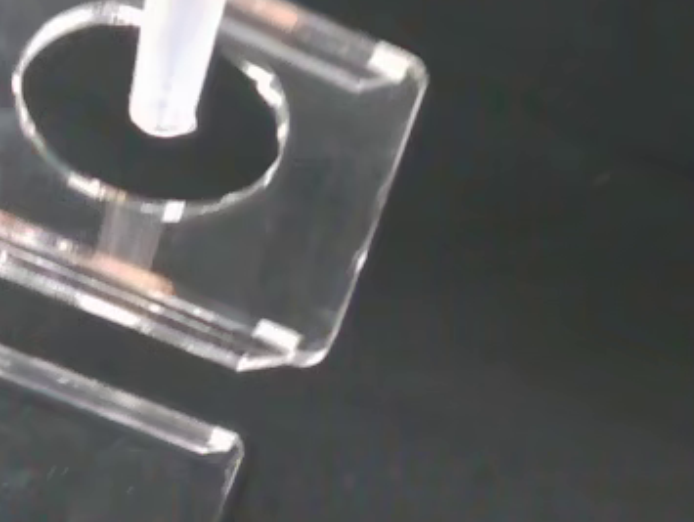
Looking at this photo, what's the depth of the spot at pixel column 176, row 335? approx. 19.3 cm
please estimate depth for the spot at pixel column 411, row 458 approx. 40.3 cm
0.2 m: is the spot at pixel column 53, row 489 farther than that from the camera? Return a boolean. true
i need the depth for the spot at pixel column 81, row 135 approx. 20.6 cm
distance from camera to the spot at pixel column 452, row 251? approx. 46.0 cm
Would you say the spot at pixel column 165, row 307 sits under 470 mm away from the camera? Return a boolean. true
